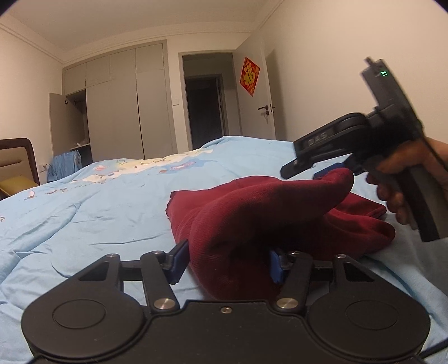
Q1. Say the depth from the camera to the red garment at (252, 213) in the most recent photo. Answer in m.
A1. 0.12 metres

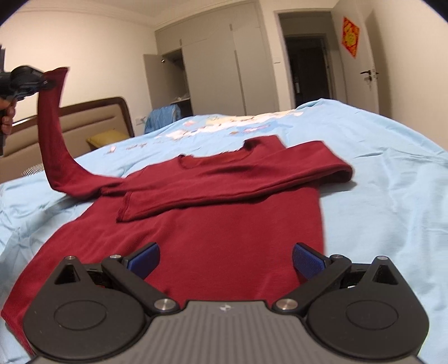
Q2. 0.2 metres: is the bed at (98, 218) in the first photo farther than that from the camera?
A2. Yes

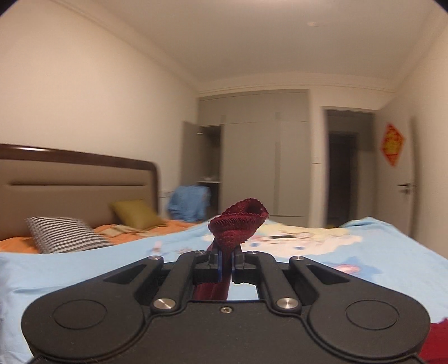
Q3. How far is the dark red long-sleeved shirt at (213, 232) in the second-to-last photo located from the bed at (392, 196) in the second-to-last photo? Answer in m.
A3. 0.23 metres

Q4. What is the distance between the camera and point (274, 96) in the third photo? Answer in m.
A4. 2.75 metres

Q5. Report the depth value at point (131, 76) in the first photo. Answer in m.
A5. 2.44 metres

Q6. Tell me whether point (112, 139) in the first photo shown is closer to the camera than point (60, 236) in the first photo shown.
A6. No

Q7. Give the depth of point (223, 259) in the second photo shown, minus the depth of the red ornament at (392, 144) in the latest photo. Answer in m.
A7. -1.70 metres

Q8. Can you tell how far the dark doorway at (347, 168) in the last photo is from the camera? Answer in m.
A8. 3.72 metres

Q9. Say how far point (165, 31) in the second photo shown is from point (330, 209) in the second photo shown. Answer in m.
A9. 3.64 metres

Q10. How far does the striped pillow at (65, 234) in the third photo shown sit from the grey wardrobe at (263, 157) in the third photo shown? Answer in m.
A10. 2.51 metres

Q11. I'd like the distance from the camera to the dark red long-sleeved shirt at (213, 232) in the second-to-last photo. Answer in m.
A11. 0.21 metres

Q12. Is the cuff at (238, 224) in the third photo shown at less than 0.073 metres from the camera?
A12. No

